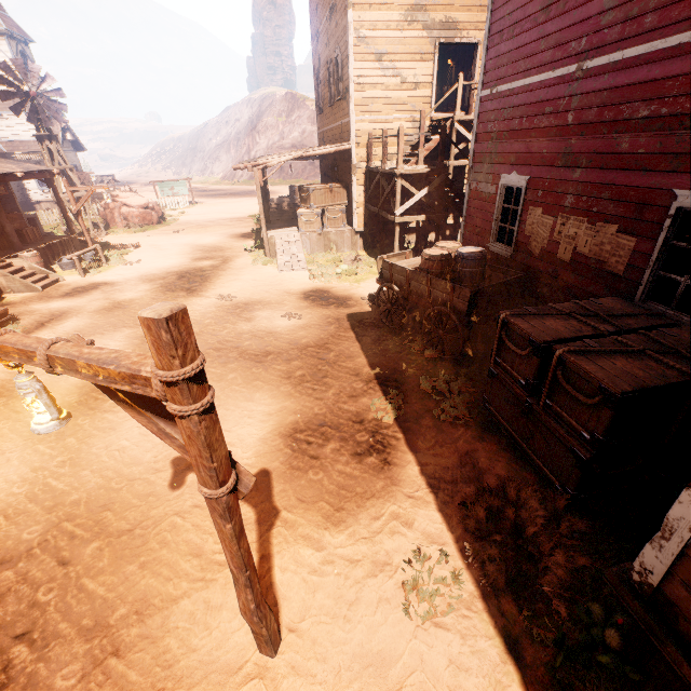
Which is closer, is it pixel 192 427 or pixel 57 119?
pixel 192 427

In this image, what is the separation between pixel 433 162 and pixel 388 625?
14639mm

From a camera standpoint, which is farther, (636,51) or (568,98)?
(568,98)

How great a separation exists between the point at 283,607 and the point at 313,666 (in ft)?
1.93

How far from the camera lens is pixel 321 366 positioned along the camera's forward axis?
7340 mm

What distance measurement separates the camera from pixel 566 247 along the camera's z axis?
6414 mm

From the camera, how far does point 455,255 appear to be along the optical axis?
7539mm

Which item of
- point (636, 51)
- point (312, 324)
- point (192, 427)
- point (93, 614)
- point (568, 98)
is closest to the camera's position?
point (192, 427)

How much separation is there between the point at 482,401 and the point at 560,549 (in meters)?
2.80

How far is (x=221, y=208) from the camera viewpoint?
96.6 feet

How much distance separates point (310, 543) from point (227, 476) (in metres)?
2.52

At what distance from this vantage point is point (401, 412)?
5926mm

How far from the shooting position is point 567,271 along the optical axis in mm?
6508

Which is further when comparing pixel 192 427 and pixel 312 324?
pixel 312 324

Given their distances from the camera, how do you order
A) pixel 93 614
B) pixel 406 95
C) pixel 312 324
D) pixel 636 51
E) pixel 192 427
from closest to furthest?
pixel 192 427 < pixel 93 614 < pixel 636 51 < pixel 312 324 < pixel 406 95

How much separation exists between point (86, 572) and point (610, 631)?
527cm

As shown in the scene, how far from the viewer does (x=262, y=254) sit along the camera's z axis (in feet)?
50.9

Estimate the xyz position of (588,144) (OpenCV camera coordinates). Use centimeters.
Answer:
(402, -333, 571)

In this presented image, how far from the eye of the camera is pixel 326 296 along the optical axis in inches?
429

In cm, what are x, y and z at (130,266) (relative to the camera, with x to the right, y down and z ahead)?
(-923, -340, 1480)

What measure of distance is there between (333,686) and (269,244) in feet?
46.1

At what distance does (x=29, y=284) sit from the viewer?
477 inches

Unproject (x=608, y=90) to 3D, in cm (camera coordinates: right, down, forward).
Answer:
(403, -391, 529)
